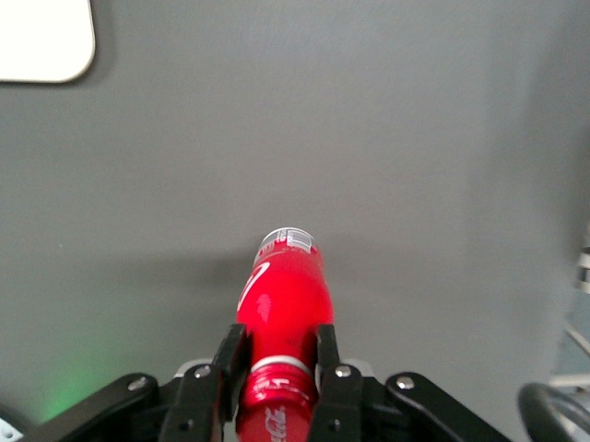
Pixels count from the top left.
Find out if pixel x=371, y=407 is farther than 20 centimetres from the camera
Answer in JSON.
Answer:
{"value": false}
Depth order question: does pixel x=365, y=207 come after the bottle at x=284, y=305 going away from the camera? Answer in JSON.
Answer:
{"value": true}
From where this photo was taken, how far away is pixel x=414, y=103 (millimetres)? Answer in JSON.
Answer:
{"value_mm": 325}
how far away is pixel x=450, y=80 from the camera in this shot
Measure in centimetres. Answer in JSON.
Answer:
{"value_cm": 32.2}
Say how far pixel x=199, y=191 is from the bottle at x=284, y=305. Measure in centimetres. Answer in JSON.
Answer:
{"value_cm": 20.6}
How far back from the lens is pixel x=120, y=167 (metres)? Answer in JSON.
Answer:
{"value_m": 0.316}
